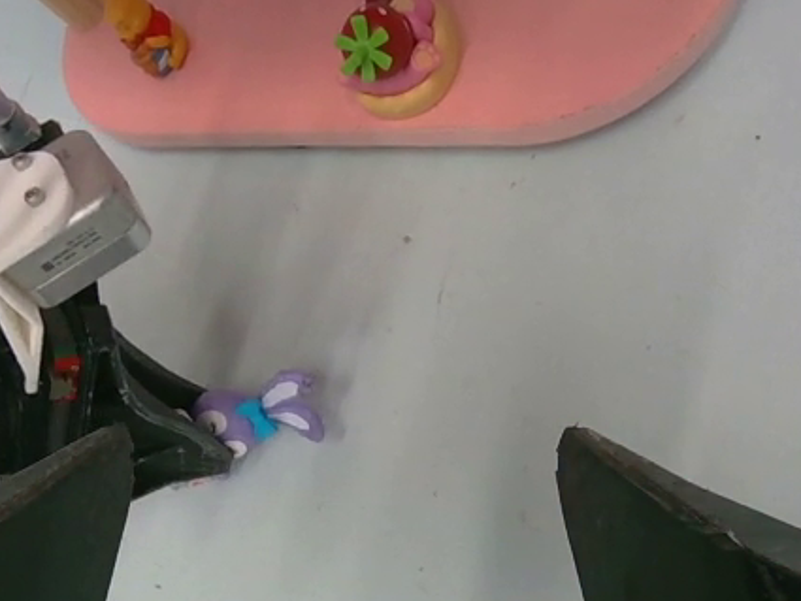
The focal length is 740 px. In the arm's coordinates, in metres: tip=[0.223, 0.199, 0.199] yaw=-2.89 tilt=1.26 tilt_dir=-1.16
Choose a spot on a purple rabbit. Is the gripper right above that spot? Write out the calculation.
Purple rabbit: at (242, 421)
Spot straight below the gripper: (540, 529)
Error right in the image ≈ -0.124 m
Error up in the image ≈ 0.052 m
Image right, in the arm's axes = (cos(yaw), sin(yaw)) = (cos(-2.89), sin(-2.89)) = (-0.969, -0.249)
Image up, in the arm's axes = (-sin(yaw), cos(yaw)) = (0.249, -0.969)
Move = error right · image right + error up · image up = -0.124 · (-0.969, -0.249) + 0.052 · (0.249, -0.969) = (0.133, -0.020) m
Target = tip + move = (0.223, 0.199) + (0.133, -0.020) = (0.356, 0.179) m
Distance to move = √(0.133² + (-0.020)²) = 0.134 m
Lined up (within 0.02 m)? 0.134 ≥ 0.02, so no
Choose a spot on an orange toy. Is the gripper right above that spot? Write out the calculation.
Orange toy: at (159, 44)
Spot straight below the gripper: (540, 529)
Error right in the image ≈ -0.171 m
Error up in the image ≈ 0.264 m
Image right, in the arm's axes = (cos(yaw), sin(yaw)) = (cos(-2.89), sin(-2.89)) = (-0.969, -0.249)
Image up, in the arm's axes = (-sin(yaw), cos(yaw)) = (0.249, -0.969)
Move = error right · image right + error up · image up = -0.171 · (-0.969, -0.249) + 0.264 · (0.249, -0.969) = (0.231, -0.213) m
Target = tip + move = (0.223, 0.199) + (0.231, -0.213) = (0.454, -0.014) m
Distance to move = √(0.231² + (-0.213)²) = 0.314 m
Lined up (within 0.02 m)? 0.314 ≥ 0.02, so no
